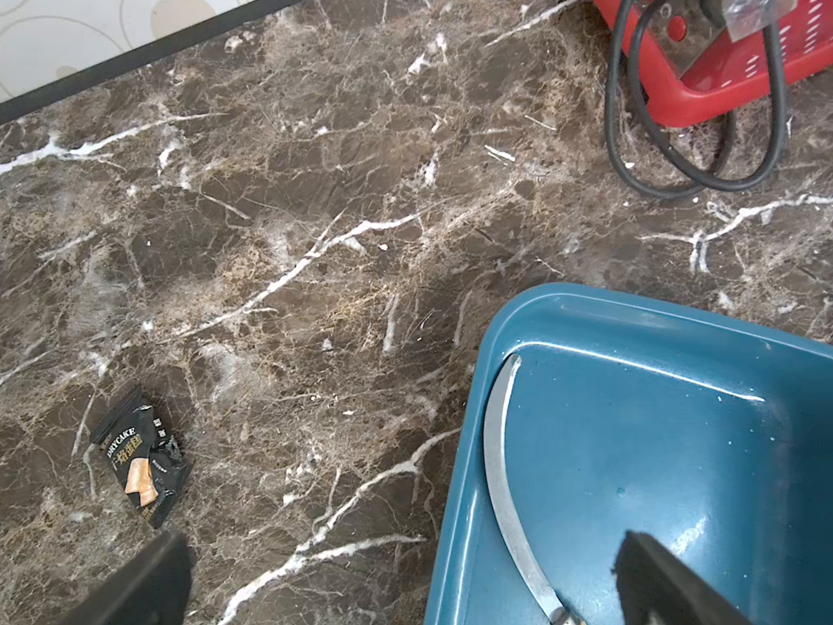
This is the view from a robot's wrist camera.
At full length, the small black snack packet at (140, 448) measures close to 7.8 cm.
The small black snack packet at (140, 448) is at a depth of 29.4 cm.
